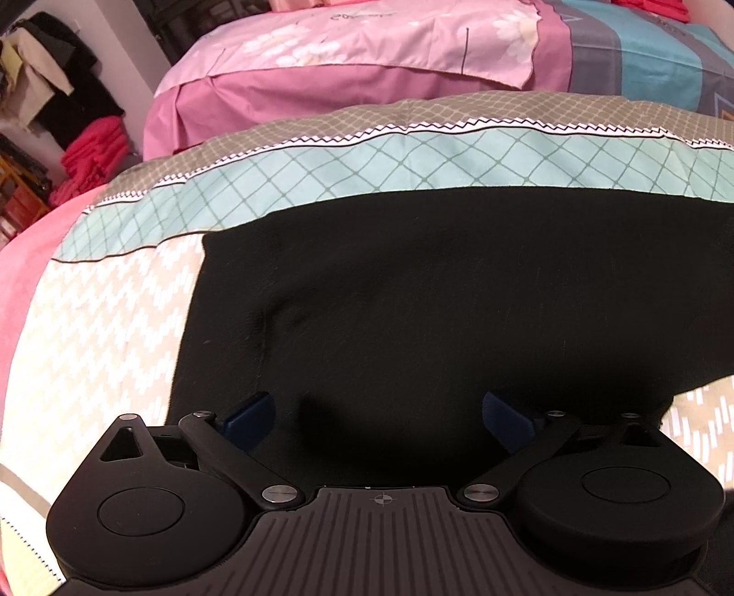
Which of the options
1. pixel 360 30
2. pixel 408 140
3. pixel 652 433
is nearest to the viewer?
pixel 652 433

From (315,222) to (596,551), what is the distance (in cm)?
21.7

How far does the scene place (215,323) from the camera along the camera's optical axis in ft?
0.686

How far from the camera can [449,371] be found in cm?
16.3

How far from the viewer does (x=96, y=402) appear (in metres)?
0.211

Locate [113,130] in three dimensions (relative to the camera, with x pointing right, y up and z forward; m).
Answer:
(-1.406, 0.953, 1.204)

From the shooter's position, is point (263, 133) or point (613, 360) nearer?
point (613, 360)

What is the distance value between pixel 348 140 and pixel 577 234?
196 mm

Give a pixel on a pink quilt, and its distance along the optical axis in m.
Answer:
(367, 46), 0.536 m

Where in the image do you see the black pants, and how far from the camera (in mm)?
(436, 298), 180 mm

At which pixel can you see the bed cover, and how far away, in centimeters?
(115,321), 24.0 centimeters

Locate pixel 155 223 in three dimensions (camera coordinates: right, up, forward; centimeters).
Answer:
(-22.2, 8.6, 27.9)

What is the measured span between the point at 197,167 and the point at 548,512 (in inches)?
15.35

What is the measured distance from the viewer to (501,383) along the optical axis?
0.154 meters

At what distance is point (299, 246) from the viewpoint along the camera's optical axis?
0.212m

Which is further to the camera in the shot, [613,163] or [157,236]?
[157,236]

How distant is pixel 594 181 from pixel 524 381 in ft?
0.513

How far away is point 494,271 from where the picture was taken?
17.8cm

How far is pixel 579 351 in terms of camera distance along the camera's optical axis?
14.9 centimetres

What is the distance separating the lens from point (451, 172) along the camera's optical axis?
0.222 m
